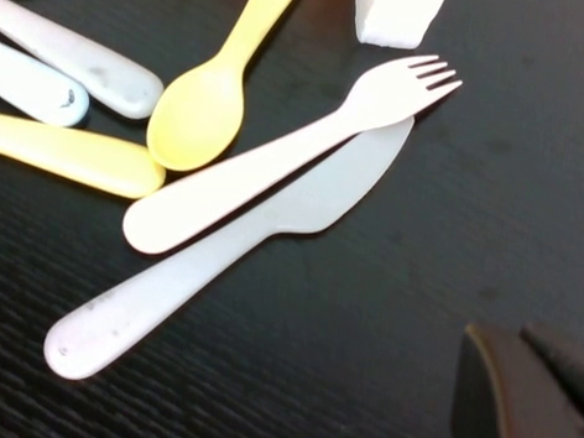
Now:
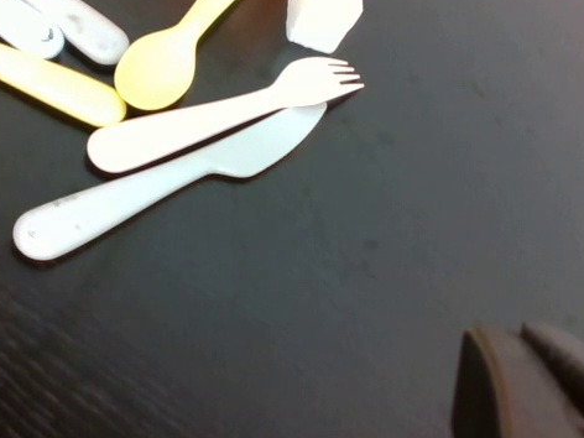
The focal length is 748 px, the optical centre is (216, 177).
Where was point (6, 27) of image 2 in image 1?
[22, 97]
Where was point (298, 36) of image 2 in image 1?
[371, 35]
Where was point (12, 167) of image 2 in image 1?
[42, 264]
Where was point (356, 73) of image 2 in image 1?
[450, 68]
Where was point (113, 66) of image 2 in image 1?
[146, 120]
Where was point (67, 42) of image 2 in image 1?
[93, 100]
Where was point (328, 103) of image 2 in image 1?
[415, 116]
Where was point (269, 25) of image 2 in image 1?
[336, 24]
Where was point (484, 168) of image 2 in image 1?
out of view
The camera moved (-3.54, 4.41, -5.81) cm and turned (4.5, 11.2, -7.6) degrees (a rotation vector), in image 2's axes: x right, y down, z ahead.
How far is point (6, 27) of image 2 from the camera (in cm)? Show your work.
Match in image 1: (22, 97)
Lens distortion: small
Without the rotation = (22, 97) rotated by (-4.5, -11.2, 7.6) degrees = (-133, 116)
Parallax in x = -133 - 6 = -139 px
Pixels from centre = -133 - 216 = -349 px
Depth = (focal length * move right - pixels from centre * move ahead) / parallax = (748 * (-3.54) - (-349) * (-5.81)) / (-139) = (-2647.92 - 2027.69) / (-139) = -4675.61 / (-139) = 33.6 cm
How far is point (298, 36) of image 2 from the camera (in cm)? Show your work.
Match in image 1: (371, 35)
Lens distortion: small
Without the rotation = (371, 35) rotated by (-4.5, -11.2, 7.6) degrees = (235, 109)
Parallax in y = 109 - 36 = 73 px
Pixels from centre = 109 - 177 = -68 px
Depth = (focal length * move down - pixels from centre * move ahead) / parallax = (748 * 4.41 - (-68) * (-5.81)) / 73 = (3298.68 - 395.08) / 73 = 2903.6 / 73 = 39.8 cm
